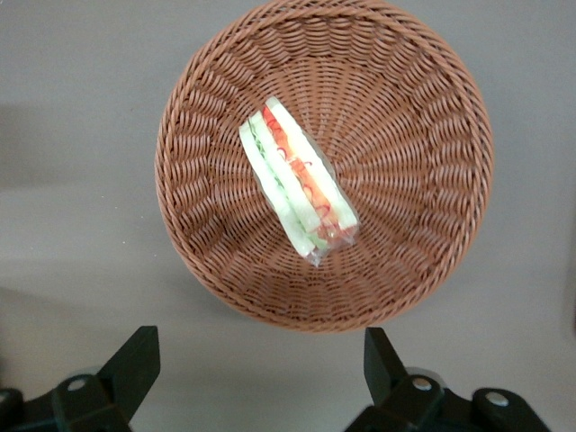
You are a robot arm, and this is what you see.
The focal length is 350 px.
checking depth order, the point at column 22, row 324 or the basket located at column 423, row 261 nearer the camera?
The basket located at column 423, row 261.
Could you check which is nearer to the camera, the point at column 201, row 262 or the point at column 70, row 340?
The point at column 201, row 262.
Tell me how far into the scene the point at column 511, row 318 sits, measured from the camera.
~38.3 centimetres.
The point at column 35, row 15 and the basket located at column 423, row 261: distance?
~43.6 centimetres.
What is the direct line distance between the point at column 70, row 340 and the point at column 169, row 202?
~23.5 centimetres.
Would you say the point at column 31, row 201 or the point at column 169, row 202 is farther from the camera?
The point at column 31, row 201.
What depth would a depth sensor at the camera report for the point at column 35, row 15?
~33.1 centimetres.
